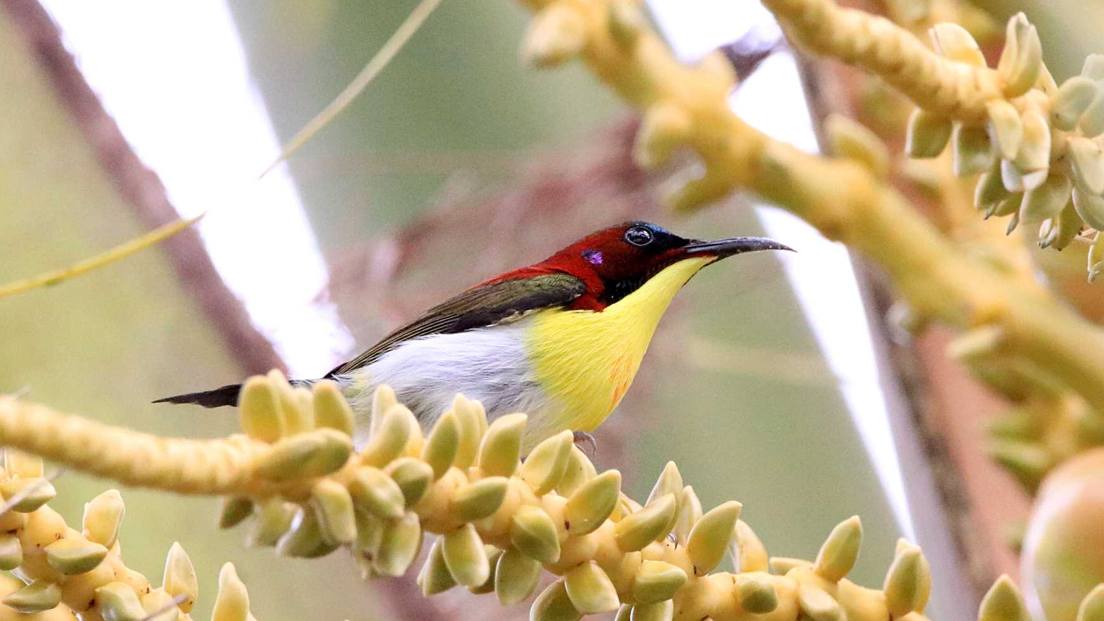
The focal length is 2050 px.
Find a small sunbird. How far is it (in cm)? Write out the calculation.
Position in the image: (534, 336)
Endpoints: (166, 398), (788, 248)
Apparent span = sqrt((788 - 166)**2 + (398 - 248)**2) = 640 px
Physical span ~ 10.3 cm
Distance from the camera = focal length * physical span / apparent span = 2050 * 10.3 / 640 = 33.0 cm
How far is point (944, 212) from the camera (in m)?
0.323
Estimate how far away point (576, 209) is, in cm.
38.6
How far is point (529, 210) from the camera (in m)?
0.385
